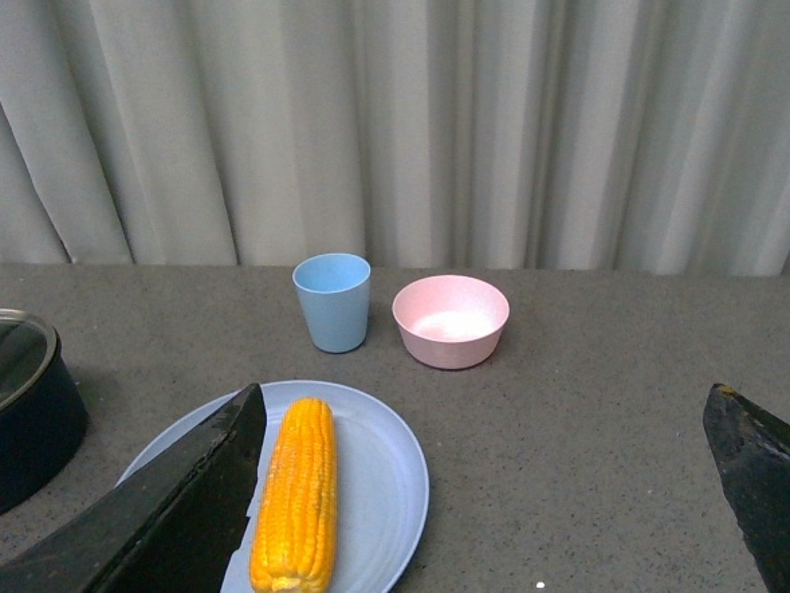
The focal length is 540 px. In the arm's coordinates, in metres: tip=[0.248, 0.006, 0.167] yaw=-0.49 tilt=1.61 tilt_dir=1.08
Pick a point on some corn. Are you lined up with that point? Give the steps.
Corn: at (293, 549)
Where the gripper would land if lowered straight down: below the picture
Error right in the picture ≈ -0.093 m
Error up in the picture ≈ 0.126 m
Picture right, in the arm's axes = (cos(yaw), sin(yaw)) = (cos(-0.49), sin(-0.49)) = (0.882, -0.471)
Picture up, in the arm's axes = (-sin(yaw), cos(yaw)) = (0.471, 0.882)
Move = error right · picture right + error up · picture up = -0.093 · (0.882, -0.471) + 0.126 · (0.471, 0.882) = (-0.023, 0.155) m
Target = tip + move = (0.248, 0.006) + (-0.023, 0.155) = (0.225, 0.161) m
Length of the move = √((-0.023)² + 0.155²) = 0.157 m
Lined up (within 0.02 m)? 0.157 ≥ 0.02, so no
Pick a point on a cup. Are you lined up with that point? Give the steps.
Cup: at (341, 332)
Where the gripper would land if lowered straight down: below the picture
Error right in the picture ≈ -0.101 m
Error up in the picture ≈ 0.371 m
Picture right, in the arm's axes = (cos(yaw), sin(yaw)) = (cos(-0.49), sin(-0.49)) = (0.882, -0.471)
Picture up, in the arm's axes = (-sin(yaw), cos(yaw)) = (0.471, 0.882)
Move = error right · picture right + error up · picture up = -0.101 · (0.882, -0.471) + 0.371 · (0.471, 0.882) = (0.086, 0.375) m
Target = tip + move = (0.248, 0.006) + (0.086, 0.375) = (0.334, 0.381) m
Length of the move = √(0.086² + 0.375²) = 0.385 m
Lined up (within 0.02 m)? 0.385 ≥ 0.02, so no
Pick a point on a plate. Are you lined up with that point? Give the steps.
Plate: at (382, 472)
Where the gripper would land if lowered straight down: below the picture
Error right in the picture ≈ -0.049 m
Error up in the picture ≈ 0.217 m
Picture right, in the arm's axes = (cos(yaw), sin(yaw)) = (cos(-0.49), sin(-0.49)) = (0.882, -0.471)
Picture up, in the arm's axes = (-sin(yaw), cos(yaw)) = (0.471, 0.882)
Move = error right · picture right + error up · picture up = -0.049 · (0.882, -0.471) + 0.217 · (0.471, 0.882) = (0.059, 0.214) m
Target = tip + move = (0.248, 0.006) + (0.059, 0.214) = (0.307, 0.220) m
Length of the move = √(0.059² + 0.214²) = 0.222 m
Lined up (within 0.02 m)? 0.222 ≥ 0.02, so no
